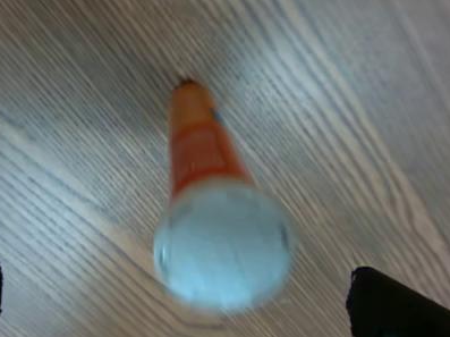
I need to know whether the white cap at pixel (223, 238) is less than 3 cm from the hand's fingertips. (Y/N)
Y

